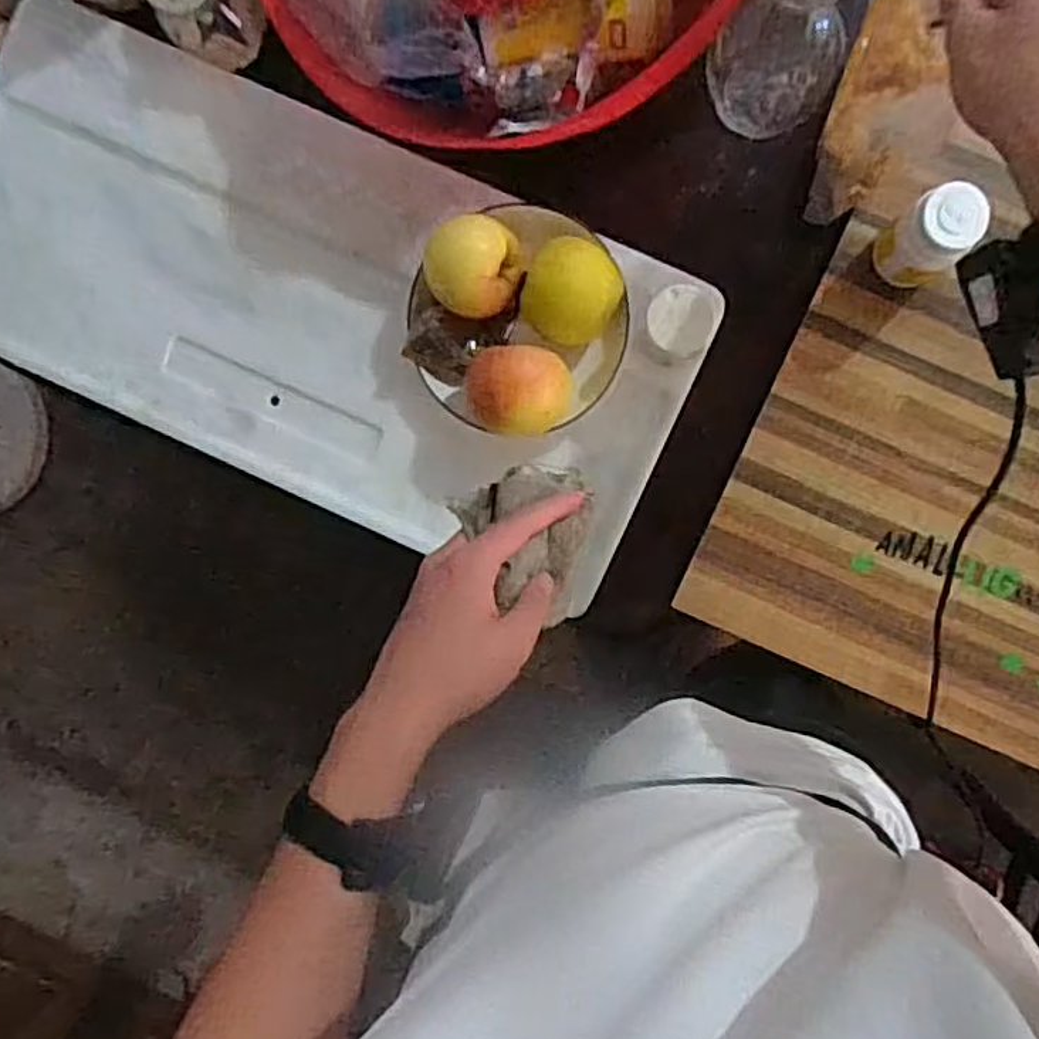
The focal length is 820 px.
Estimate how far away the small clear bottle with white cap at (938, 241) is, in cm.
60.5
